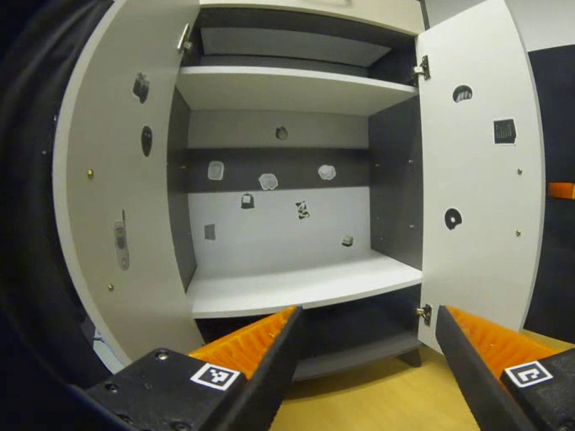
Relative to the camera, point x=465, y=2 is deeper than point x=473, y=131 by 29.2 inches.
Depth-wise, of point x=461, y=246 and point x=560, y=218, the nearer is point x=461, y=246.
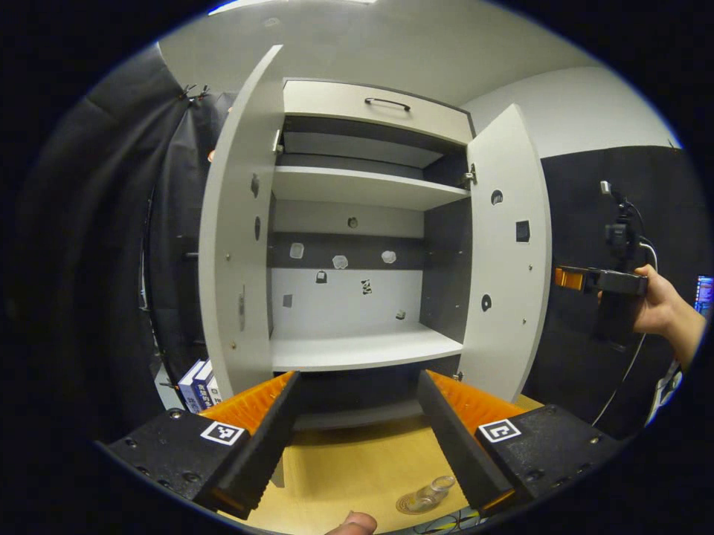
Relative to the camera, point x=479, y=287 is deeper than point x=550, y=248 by 6.7 inches.
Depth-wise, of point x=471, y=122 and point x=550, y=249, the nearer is point x=550, y=249.
